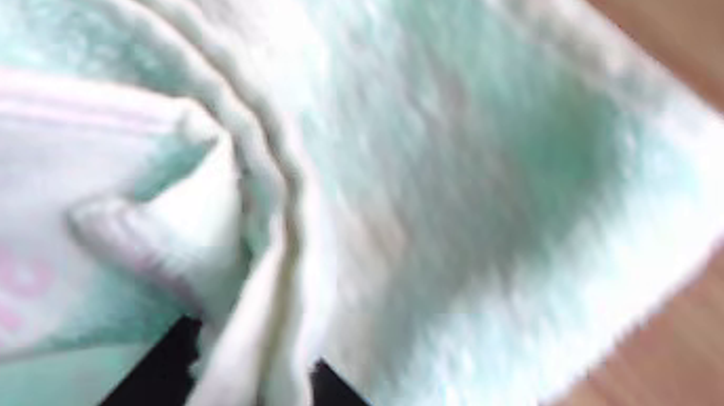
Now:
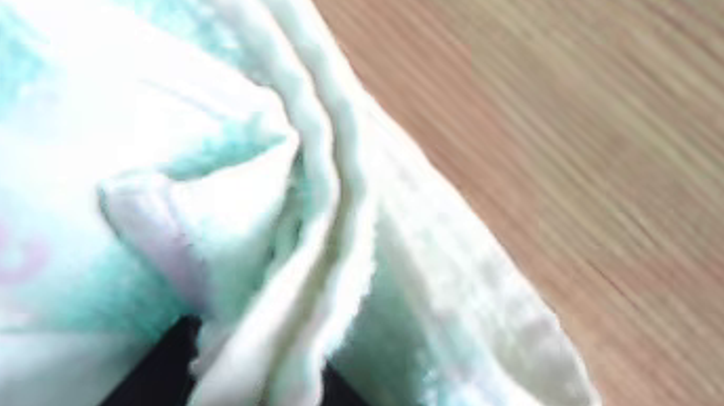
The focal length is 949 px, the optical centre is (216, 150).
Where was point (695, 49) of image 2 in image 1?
out of view
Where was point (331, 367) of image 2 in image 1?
moved
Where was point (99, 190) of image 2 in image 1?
moved
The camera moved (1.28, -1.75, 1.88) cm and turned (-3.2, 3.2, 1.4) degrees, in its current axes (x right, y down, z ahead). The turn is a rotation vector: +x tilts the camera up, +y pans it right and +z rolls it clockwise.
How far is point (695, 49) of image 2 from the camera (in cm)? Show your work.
Match in image 1: out of view, so can't triangulate
Estimated depth ≈ 11.9 cm
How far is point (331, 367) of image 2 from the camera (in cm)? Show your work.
Match in image 1: it moved, so can't triangulate
Estimated depth ≈ 11.3 cm
